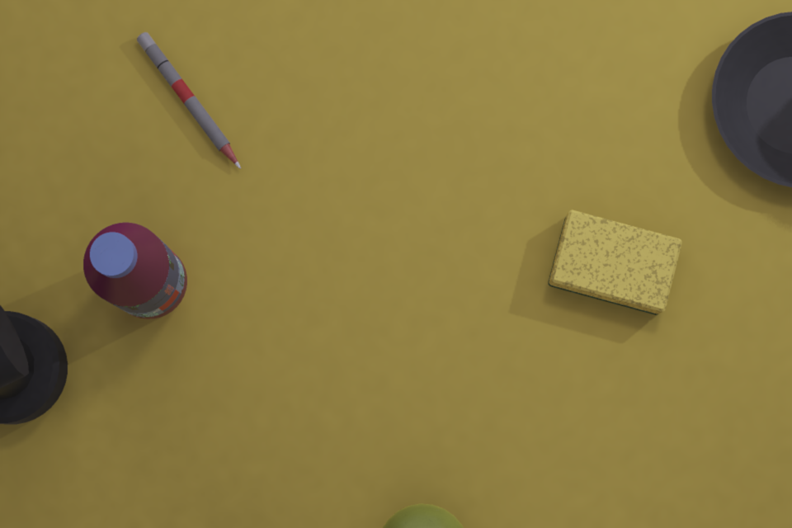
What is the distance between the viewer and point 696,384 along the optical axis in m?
1.055

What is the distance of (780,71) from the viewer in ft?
3.568

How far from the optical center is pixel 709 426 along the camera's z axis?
105.0 centimetres

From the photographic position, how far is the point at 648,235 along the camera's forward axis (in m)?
1.045

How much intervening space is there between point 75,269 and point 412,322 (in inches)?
10.58

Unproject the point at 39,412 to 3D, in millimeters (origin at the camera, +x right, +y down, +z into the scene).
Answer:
(-272, 114, 1034)

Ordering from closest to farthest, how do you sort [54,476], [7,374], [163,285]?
[7,374]
[163,285]
[54,476]

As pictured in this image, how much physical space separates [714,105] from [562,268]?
179 millimetres

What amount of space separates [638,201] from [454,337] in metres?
0.182

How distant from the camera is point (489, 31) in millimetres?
1097

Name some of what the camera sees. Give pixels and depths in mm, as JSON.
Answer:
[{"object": "sponge", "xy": [615, 262], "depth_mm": 1042}]

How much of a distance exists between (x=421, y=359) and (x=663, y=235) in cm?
21.0

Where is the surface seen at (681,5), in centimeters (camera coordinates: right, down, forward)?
(23.2, -21.0, 110.0)

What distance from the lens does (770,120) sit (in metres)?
1.082

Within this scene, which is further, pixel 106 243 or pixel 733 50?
pixel 733 50

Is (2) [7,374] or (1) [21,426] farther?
(1) [21,426]

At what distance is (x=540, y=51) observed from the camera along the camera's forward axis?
1.095 m

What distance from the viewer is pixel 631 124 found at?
108.6 cm
